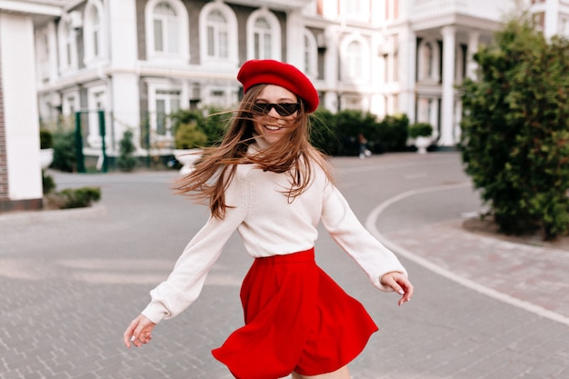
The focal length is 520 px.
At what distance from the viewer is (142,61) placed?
22047 mm

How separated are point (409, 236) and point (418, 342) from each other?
430cm

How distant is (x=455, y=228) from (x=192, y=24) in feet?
59.3

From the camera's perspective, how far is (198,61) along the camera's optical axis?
23.9m

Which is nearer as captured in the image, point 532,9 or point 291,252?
point 291,252

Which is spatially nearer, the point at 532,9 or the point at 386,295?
the point at 386,295

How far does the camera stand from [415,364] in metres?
3.69

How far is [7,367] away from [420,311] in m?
3.39

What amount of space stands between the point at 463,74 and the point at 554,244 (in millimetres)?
29984

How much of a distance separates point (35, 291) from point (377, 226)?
5610mm

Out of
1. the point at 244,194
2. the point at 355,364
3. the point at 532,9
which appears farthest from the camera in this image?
the point at 532,9

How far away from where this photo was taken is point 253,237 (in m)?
2.14

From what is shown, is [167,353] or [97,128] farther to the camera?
[97,128]

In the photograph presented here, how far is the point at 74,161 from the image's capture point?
818 inches

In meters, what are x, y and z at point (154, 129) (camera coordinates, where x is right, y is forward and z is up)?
(-5.40, 21.77, 2.50)

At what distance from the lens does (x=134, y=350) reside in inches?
157

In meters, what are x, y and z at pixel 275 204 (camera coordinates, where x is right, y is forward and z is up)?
(-0.03, 2.10, -0.06)

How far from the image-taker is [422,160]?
24922 mm

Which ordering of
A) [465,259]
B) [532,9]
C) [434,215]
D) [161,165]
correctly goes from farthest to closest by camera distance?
[161,165], [434,215], [532,9], [465,259]

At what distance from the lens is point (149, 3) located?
2194 cm

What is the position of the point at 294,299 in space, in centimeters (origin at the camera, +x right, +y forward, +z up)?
(4, 207, -44)

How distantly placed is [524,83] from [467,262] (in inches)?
108

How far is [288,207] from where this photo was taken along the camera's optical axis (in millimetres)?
2107
